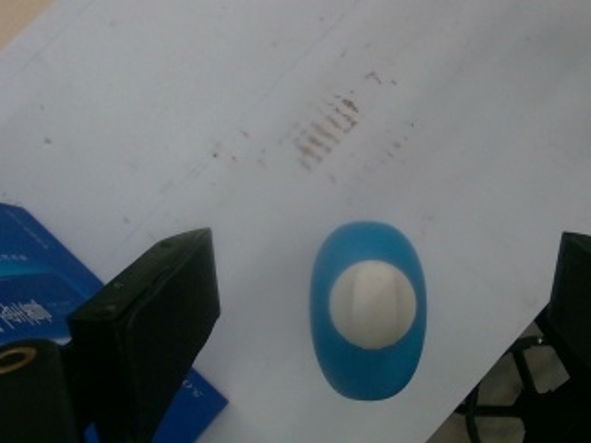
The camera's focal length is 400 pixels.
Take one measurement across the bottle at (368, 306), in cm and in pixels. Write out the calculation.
Physical size ≈ 7.8 cm
Opposite edges: (368, 222), (368, 399)
Size in the image = 399 - 222 = 177 px
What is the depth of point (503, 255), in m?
0.340
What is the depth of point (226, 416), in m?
0.329
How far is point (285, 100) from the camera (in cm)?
35.2
